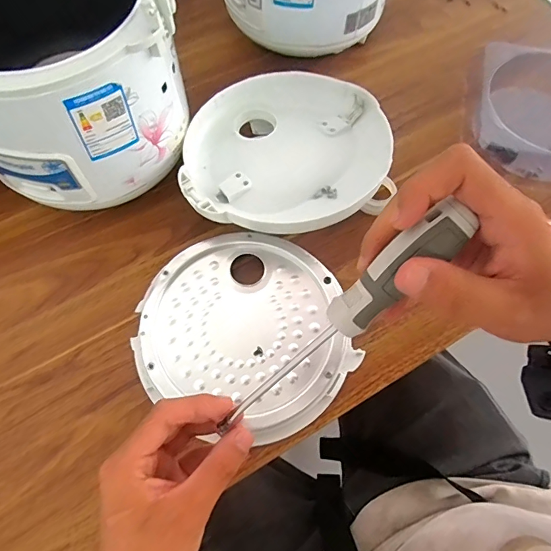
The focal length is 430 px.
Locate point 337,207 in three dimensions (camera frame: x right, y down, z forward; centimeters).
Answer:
(6.2, -6.7, 42.2)

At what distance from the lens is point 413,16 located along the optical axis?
611mm

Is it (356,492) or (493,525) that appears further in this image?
(356,492)

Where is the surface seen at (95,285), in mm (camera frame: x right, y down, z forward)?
(-177, 9, 421)

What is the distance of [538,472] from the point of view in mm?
481

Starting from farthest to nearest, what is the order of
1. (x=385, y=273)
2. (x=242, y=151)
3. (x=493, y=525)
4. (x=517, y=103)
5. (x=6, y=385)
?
(x=517, y=103)
(x=242, y=151)
(x=6, y=385)
(x=493, y=525)
(x=385, y=273)

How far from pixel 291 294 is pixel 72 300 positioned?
212mm

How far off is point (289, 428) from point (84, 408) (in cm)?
18.0

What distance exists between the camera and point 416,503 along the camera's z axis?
447 millimetres

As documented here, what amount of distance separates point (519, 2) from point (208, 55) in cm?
44.9

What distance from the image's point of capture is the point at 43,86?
1.017 ft

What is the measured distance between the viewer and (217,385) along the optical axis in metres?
0.369

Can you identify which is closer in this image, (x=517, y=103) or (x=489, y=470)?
(x=489, y=470)

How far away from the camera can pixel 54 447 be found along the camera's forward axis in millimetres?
359

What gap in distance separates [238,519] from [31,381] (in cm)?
27.7

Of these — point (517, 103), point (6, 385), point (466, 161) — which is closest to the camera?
point (466, 161)

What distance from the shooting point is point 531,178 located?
1.599ft

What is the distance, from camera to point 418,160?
0.488m

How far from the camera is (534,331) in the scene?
20.7cm

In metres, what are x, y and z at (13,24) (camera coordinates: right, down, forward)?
(-0.311, -0.298, 0.505)

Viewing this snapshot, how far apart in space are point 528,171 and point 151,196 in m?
0.424

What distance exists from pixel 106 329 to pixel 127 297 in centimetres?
3.6

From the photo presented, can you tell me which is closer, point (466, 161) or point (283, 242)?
point (466, 161)
